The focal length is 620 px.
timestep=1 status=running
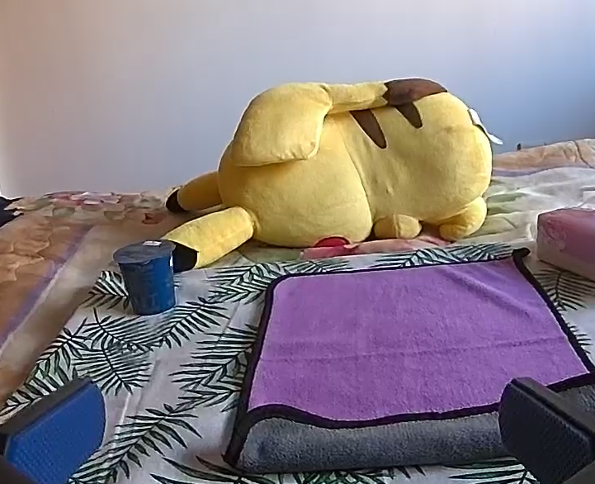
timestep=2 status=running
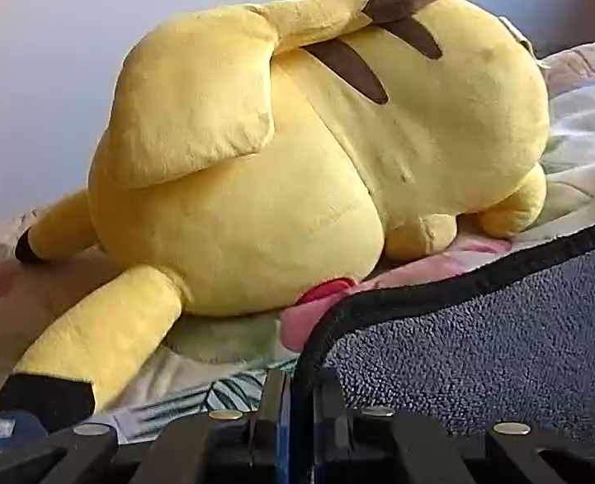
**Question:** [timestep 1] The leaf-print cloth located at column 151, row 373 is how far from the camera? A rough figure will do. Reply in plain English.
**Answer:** Somewhere near 54 centimetres.

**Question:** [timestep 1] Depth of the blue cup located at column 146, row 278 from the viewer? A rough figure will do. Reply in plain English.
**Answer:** 64 centimetres, roughly.

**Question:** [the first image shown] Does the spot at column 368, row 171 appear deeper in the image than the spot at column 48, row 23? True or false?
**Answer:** False

